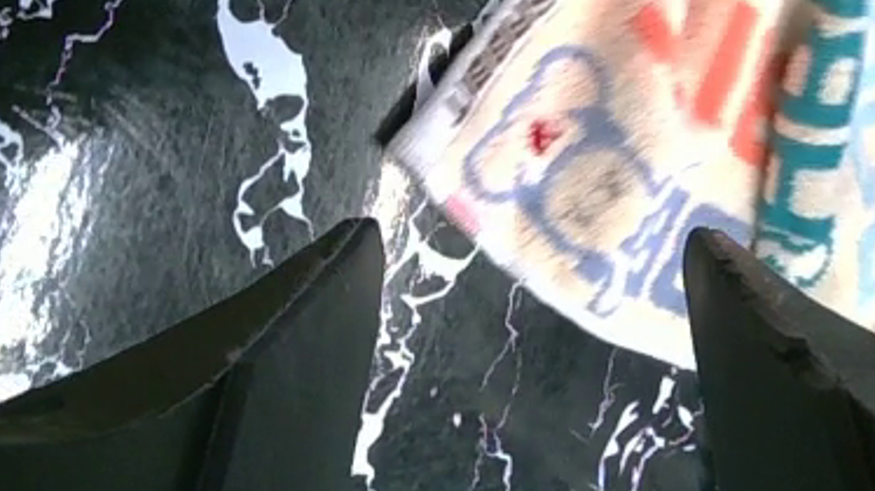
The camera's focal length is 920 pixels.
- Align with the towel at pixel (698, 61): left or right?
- Right
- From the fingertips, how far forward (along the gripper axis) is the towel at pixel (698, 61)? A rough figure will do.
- Around 5 in
